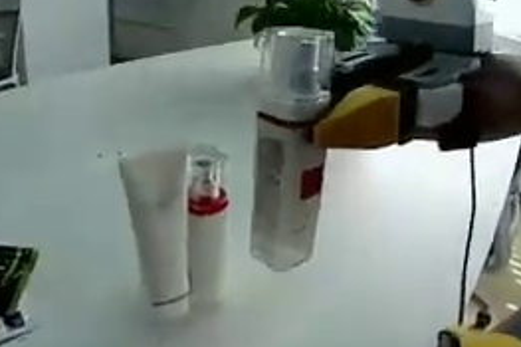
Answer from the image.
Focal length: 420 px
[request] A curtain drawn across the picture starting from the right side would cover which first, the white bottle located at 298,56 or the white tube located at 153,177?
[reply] the white bottle
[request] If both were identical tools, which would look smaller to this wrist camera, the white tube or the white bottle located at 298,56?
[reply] the white tube
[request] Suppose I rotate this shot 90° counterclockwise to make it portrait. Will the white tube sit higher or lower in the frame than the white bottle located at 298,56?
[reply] lower
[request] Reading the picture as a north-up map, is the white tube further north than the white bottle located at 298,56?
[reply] no
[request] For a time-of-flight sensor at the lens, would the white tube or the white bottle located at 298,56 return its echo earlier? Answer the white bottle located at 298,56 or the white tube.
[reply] the white bottle
